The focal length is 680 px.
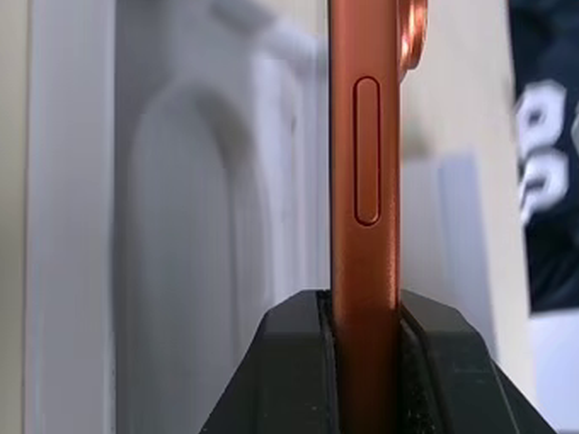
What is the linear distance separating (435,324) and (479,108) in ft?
1.866

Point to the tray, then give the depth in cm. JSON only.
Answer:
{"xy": [154, 285], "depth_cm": 15.9}

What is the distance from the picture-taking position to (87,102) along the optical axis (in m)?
0.129

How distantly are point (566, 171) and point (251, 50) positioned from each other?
0.840 metres

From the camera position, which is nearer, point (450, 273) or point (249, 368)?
point (249, 368)

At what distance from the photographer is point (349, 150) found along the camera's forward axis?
0.082 meters

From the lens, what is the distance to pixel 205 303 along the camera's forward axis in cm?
17.9

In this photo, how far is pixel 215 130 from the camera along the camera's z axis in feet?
0.628

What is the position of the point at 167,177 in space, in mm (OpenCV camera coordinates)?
(-30, -10, 169)

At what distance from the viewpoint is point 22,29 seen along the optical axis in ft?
0.443

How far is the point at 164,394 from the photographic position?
0.514ft

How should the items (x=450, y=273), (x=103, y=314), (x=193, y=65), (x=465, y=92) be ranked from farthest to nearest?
(x=465, y=92) > (x=450, y=273) > (x=193, y=65) > (x=103, y=314)

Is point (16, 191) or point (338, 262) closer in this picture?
point (338, 262)

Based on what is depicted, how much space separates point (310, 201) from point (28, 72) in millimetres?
125

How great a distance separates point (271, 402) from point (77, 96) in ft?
0.282

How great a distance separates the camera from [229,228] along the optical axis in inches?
7.60

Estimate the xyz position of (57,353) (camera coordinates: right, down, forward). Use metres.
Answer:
(-0.043, 0.025, 0.123)

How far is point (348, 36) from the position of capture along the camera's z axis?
8.2 cm
